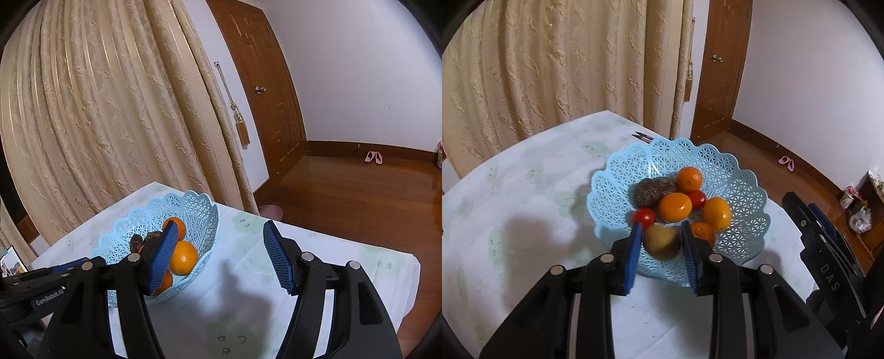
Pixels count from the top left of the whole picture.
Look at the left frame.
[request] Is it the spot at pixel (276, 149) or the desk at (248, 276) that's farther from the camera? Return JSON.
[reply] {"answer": "spot at pixel (276, 149)"}
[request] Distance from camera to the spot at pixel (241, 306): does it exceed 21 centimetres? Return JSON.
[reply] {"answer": false}
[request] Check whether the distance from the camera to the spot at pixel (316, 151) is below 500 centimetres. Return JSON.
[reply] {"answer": true}
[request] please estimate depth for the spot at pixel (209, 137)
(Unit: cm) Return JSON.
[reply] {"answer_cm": 88.7}
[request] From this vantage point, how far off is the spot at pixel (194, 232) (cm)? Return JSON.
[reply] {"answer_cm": 25.1}
